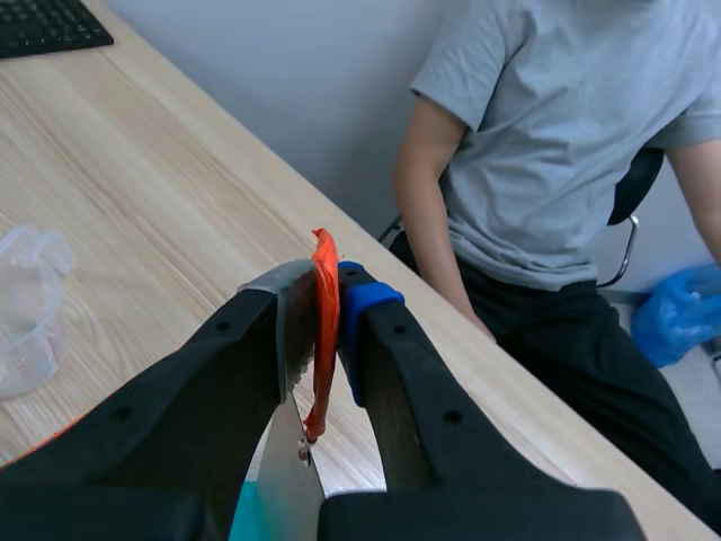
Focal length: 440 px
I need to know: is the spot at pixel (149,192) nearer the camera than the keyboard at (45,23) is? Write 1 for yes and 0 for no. 1
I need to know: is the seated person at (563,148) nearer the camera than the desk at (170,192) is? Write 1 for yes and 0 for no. 0
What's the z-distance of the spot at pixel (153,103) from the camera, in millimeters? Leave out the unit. 605
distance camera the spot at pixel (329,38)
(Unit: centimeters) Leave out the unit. 81.3
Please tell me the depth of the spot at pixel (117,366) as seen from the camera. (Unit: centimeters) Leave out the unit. 38.6
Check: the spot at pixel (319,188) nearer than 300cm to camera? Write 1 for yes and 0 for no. 1
